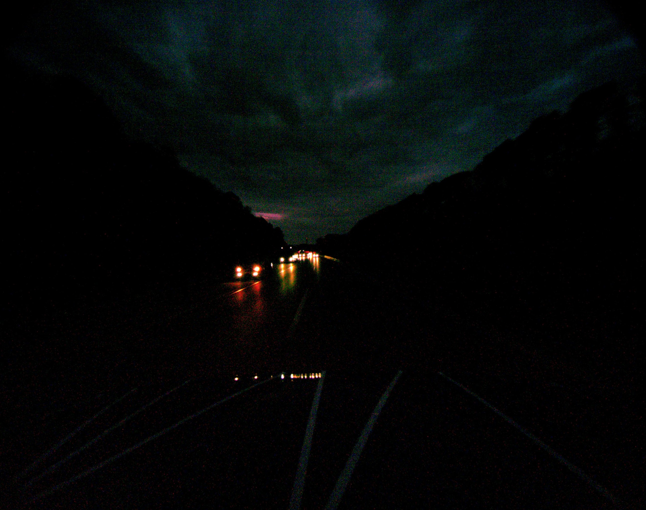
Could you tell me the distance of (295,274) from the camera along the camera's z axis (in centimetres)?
1942

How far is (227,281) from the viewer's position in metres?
15.6

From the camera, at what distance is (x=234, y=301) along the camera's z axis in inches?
342

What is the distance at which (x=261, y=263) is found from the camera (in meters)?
17.9

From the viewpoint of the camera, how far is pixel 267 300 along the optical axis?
8.51m

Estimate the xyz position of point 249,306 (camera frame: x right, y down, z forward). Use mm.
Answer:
(-2536, 1657, 7740)

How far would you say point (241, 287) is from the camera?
12722mm

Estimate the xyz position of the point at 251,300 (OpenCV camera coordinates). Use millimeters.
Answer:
(-2785, 1647, 8735)

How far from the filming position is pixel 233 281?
1590 centimetres

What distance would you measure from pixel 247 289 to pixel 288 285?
2124 millimetres

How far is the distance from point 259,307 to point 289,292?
2719mm

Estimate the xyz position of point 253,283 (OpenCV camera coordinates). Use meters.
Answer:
(-4.40, 1.63, 14.12)

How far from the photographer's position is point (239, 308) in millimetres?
7427

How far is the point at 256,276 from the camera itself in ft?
52.1
